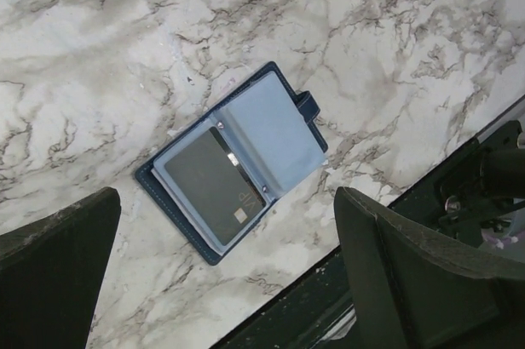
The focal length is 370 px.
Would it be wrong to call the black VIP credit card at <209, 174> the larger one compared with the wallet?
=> yes
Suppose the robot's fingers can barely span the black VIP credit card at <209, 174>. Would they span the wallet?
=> no
